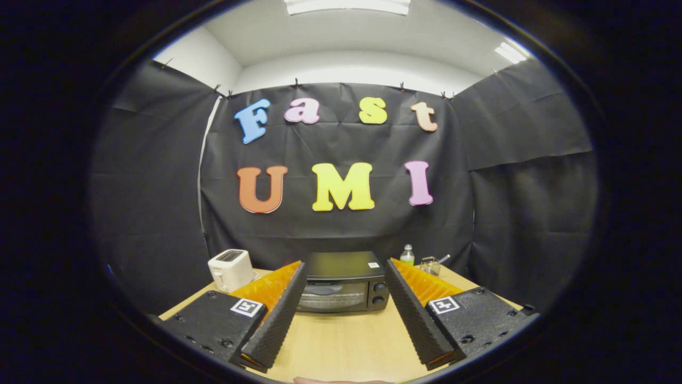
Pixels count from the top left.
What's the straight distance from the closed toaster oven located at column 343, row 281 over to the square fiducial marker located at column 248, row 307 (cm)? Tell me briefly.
Around 39.8 cm, point to point.
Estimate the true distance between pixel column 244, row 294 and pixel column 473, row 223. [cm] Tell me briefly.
Best guess: 129.1 cm.
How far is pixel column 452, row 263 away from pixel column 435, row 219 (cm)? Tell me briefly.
About 38.4 cm apart.
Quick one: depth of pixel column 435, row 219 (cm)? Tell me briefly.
I'd say 98.3 cm.
